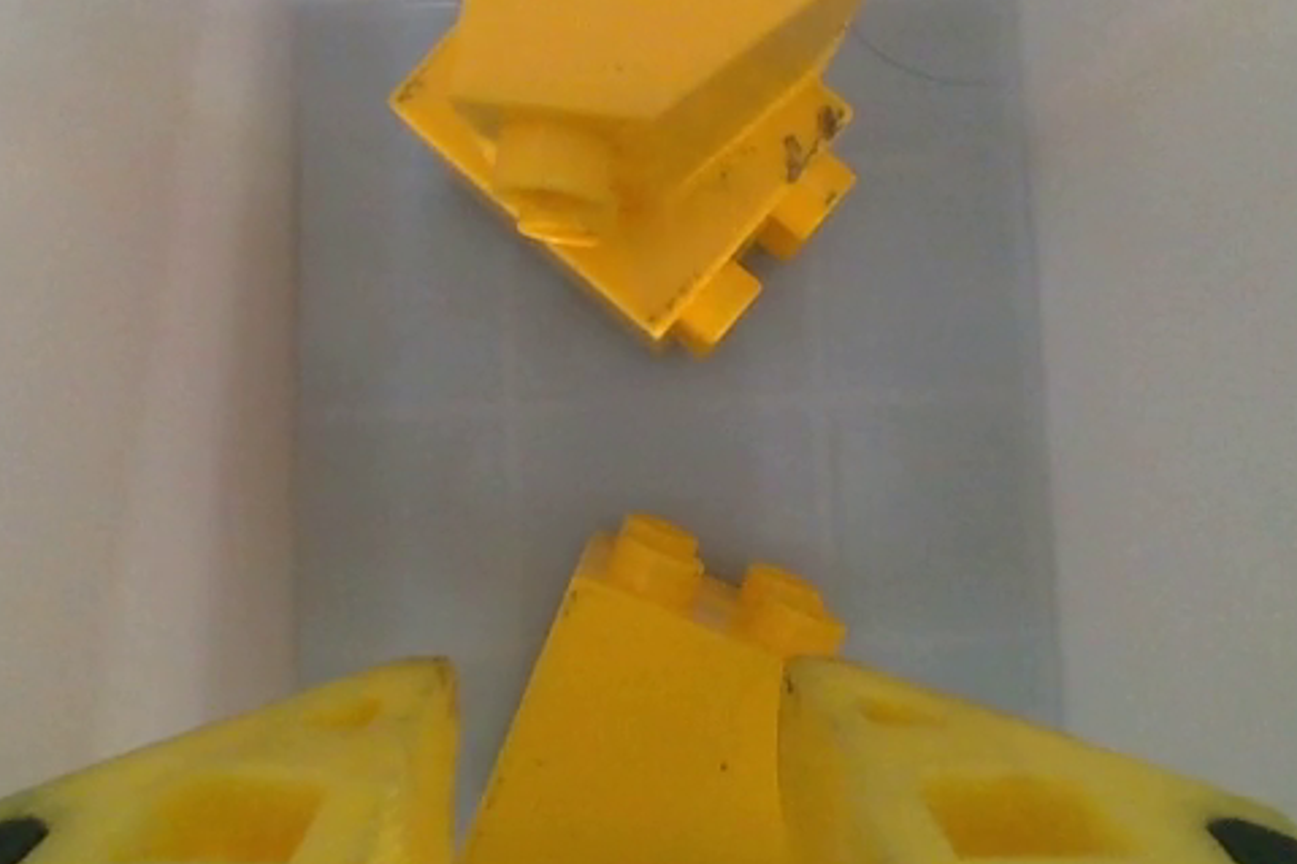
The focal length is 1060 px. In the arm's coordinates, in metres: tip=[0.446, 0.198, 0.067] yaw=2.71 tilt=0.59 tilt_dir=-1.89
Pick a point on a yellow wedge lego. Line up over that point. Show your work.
Yellow wedge lego: pixel (629, 781)
Where the gripper would land: (630, 681)
Gap right in the image ~ -0.001 m
Gap up in the image ~ -0.010 m
Image right, in the arm's axes = (cos(yaw), sin(yaw)) = (cos(2.71), sin(2.71)) = (-0.908, 0.418)
Image up, in the arm's axes = (-sin(yaw), cos(yaw)) = (-0.418, -0.908)
Move = gap right * image right + gap up * image up = -0.001 * (-0.908, 0.418) + (-0.010) * (-0.418, -0.908) = (0.005, 0.009) m
New position = tip + move = (0.446, 0.198) + (0.005, 0.009) = (0.451, 0.207) m
Length of the move = sqrt(0.005**2 + 0.009**2) = 0.010 m
Already lined up (within 0.02 m)? 0.010 < 0.02, so yes
